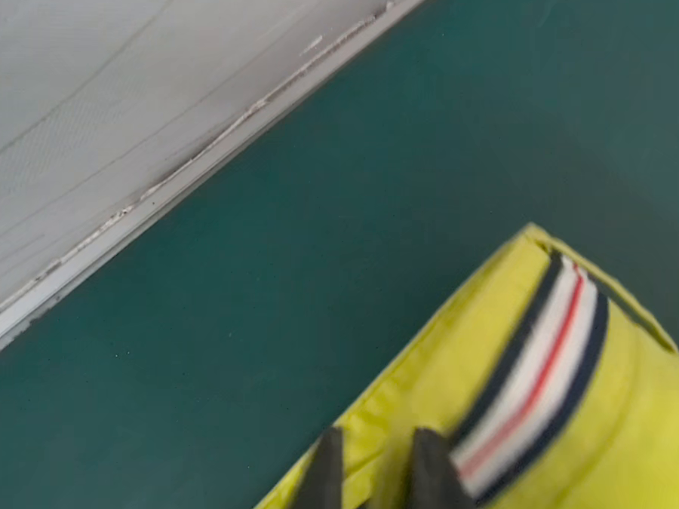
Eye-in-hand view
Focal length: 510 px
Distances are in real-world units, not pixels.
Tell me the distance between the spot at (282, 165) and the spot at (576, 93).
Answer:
15.6 centimetres
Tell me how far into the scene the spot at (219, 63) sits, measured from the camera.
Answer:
22.9 centimetres
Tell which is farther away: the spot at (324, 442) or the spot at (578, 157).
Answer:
the spot at (578, 157)
